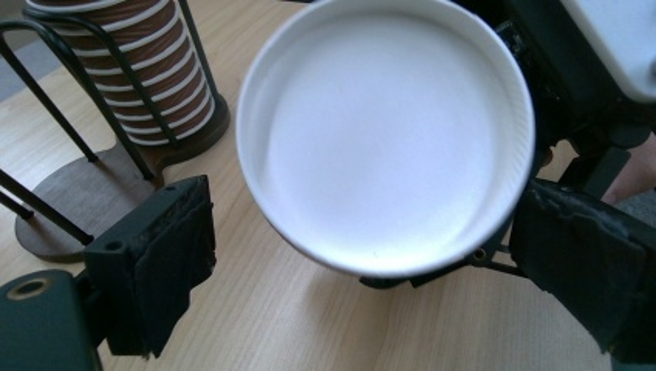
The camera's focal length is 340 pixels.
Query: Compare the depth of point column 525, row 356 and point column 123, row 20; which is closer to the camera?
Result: point column 525, row 356
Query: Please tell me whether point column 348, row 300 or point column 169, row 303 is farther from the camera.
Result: point column 348, row 300
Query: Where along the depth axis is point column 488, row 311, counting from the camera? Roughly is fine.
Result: around 8 inches
